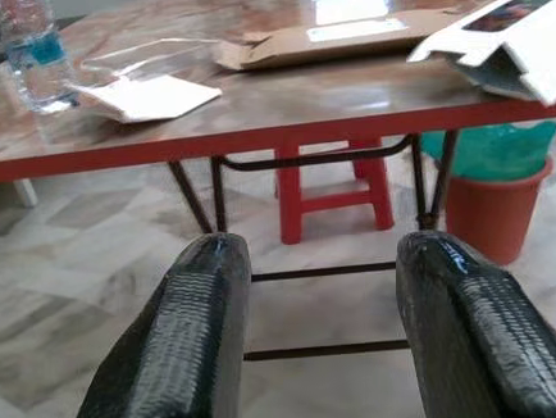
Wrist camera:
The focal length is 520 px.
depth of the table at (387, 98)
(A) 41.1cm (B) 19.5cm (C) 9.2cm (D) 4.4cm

A

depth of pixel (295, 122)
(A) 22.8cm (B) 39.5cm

B

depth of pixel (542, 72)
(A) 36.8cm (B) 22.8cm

A

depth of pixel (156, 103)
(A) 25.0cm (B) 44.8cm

B

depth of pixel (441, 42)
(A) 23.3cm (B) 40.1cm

B

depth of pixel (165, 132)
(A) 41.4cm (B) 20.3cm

A

